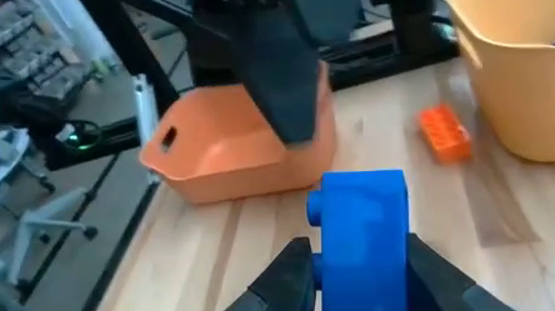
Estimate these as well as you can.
What's the camera's distance to the blue block seen at 358,206? Use centimeters. Answer in JSON.
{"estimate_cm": 9.3}
Before the grasp: does the orange block seen at 446,135 fit within a 7 centimeters grip aperture? Answer in JSON.
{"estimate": true}
How far does the orange block seen at 446,135 sit from the blue block seen at 358,206? Use centimeters. Answer in JSON.
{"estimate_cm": 31.4}
At what distance from the camera does the orange block seen at 446,135 appear? Use centimeters. Answer in JSON.
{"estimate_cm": 37.5}
